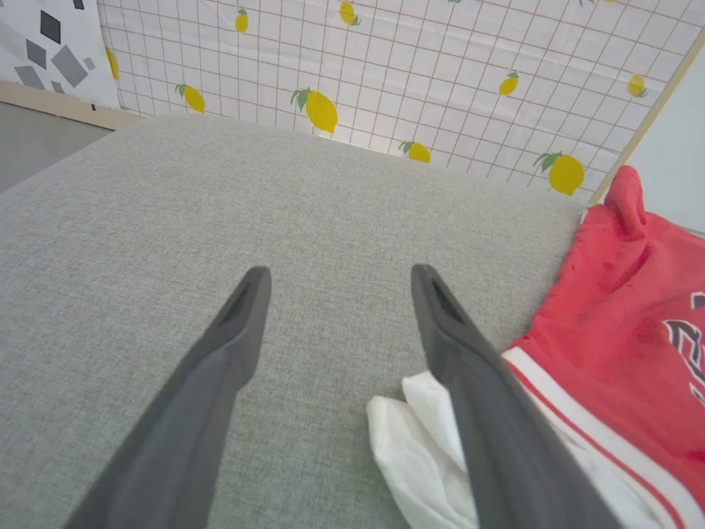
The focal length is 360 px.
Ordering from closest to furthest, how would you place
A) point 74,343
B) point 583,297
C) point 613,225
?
point 74,343 < point 583,297 < point 613,225

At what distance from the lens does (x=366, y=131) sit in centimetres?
85.2

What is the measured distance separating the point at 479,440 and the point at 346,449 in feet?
0.315

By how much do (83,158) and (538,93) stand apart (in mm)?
808

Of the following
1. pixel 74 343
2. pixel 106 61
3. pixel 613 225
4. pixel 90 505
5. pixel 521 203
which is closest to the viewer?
pixel 90 505

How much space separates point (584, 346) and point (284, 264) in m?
0.165

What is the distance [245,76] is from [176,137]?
58.4cm

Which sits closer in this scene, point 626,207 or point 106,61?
point 626,207

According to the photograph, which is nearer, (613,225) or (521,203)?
(613,225)

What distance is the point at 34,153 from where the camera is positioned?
84.6 cm

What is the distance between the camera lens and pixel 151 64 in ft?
2.701

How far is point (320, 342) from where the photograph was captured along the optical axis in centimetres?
18.2

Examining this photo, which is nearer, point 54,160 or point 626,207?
point 626,207

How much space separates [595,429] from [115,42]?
3.688 feet

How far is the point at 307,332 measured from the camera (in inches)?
7.29

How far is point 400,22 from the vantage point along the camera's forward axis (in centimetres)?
69.6

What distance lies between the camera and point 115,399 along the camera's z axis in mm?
147

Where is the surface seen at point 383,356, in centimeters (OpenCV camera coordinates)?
(1.5, 4.6, 18.3)

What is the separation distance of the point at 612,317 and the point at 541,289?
4.4cm

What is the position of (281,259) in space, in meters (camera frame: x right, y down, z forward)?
(-0.044, -0.003, 0.220)

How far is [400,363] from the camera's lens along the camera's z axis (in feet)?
0.594

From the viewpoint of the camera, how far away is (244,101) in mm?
850

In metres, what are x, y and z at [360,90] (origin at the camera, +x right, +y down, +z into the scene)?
(0.017, -0.395, 0.792)
